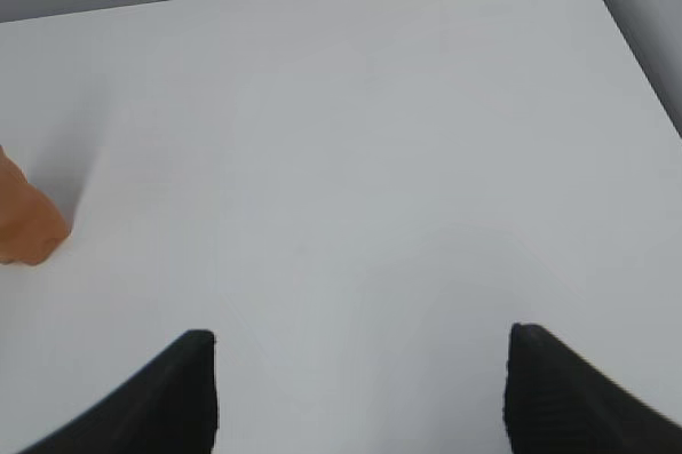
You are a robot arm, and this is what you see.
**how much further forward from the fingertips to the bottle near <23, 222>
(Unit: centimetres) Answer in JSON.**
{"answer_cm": 31.5}

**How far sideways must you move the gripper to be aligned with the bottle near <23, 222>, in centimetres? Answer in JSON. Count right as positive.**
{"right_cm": -25.6}

